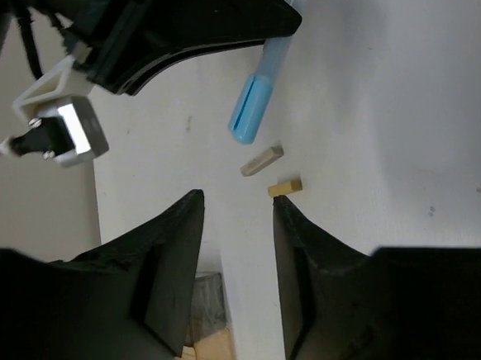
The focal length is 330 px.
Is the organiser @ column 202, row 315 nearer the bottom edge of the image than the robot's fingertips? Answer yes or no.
Yes.
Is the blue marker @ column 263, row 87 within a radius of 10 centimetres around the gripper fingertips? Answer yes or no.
Yes
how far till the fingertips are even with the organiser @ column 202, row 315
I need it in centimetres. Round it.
3 centimetres along the approach axis.
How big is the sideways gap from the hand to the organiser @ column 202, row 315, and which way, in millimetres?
54 millimetres to the left.
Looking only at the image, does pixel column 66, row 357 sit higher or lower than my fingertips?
Pixel column 66, row 357 is lower in the image.
